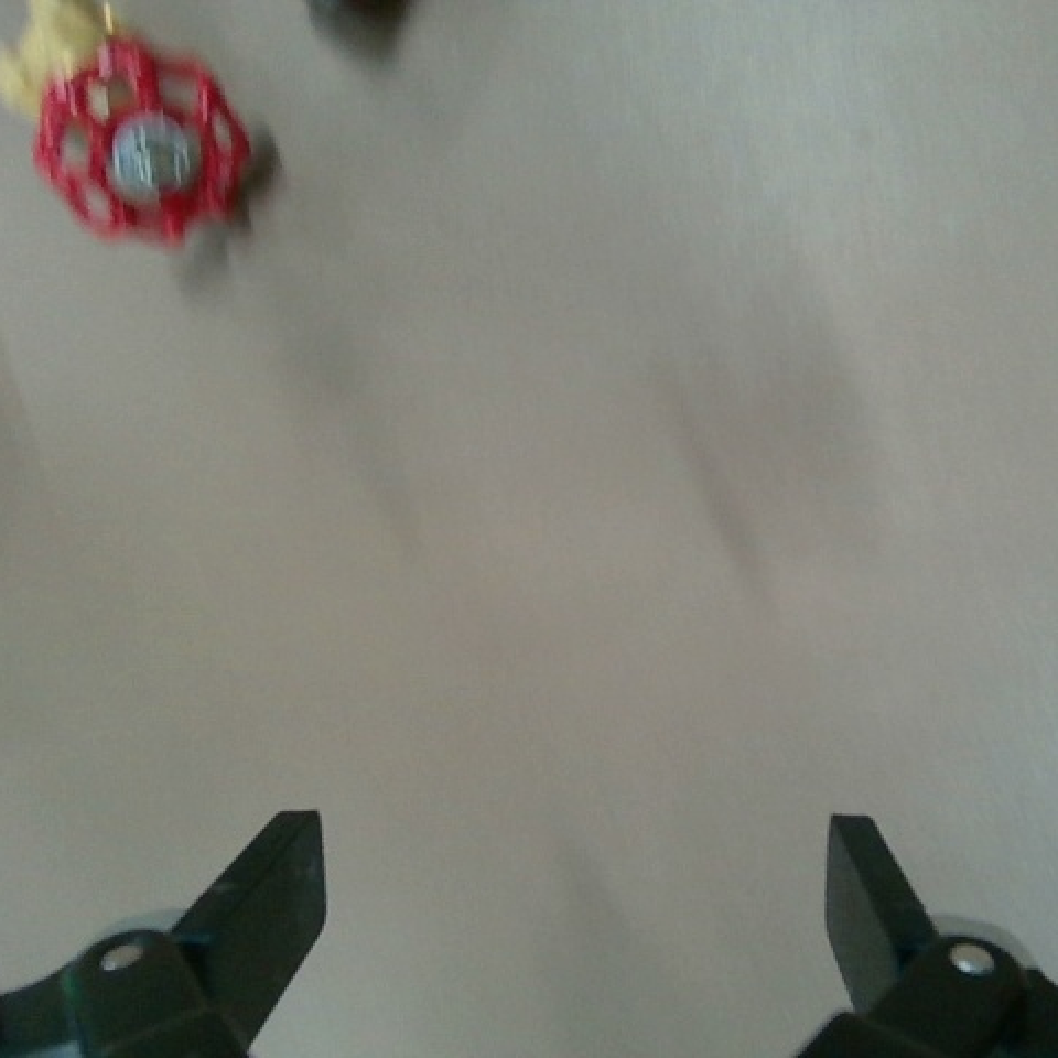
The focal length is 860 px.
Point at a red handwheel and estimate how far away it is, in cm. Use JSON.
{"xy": [139, 144], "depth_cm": 21.3}
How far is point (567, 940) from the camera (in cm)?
25.9
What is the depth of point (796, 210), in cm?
21.0
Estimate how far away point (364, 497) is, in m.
0.25
